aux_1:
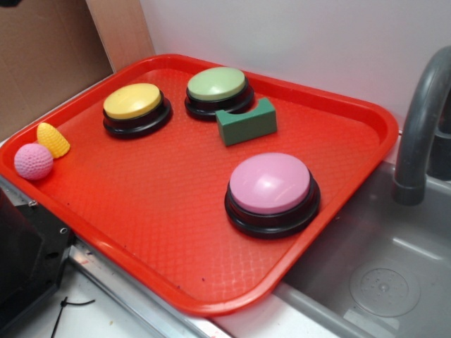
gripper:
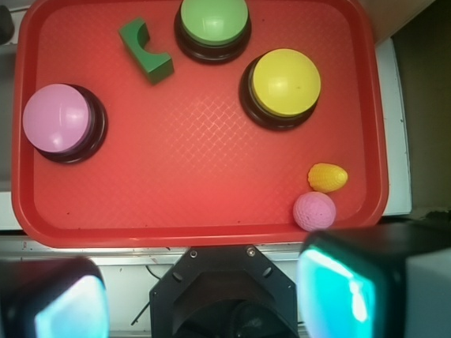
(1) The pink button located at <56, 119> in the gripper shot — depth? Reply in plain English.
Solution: That's 24.0 cm.
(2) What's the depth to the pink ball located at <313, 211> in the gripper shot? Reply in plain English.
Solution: 25.5 cm from the camera.
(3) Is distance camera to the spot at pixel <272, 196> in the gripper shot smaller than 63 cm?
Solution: Yep
